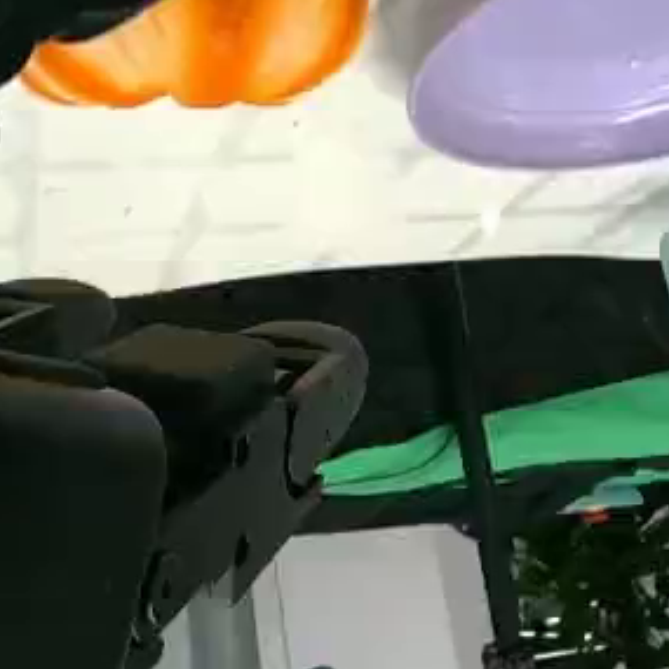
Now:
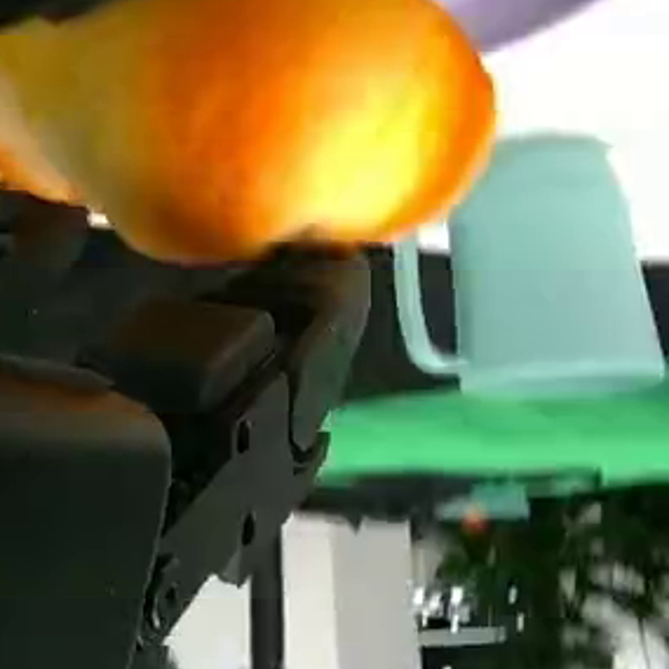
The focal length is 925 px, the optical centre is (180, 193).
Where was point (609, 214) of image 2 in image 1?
out of view
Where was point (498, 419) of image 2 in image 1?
[654, 404]
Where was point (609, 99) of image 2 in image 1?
out of view
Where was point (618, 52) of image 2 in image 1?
out of view
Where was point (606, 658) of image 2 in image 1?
out of view
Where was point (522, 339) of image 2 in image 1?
out of view
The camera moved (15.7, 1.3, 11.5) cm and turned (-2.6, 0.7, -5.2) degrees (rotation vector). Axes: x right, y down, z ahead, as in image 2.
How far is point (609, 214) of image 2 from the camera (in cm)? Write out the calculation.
Same point in image 1: out of view, so can't triangulate
Depth ≈ 36.7 cm
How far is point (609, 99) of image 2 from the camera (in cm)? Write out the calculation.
Same point in image 1: out of view, so can't triangulate
Depth ≈ 34.5 cm
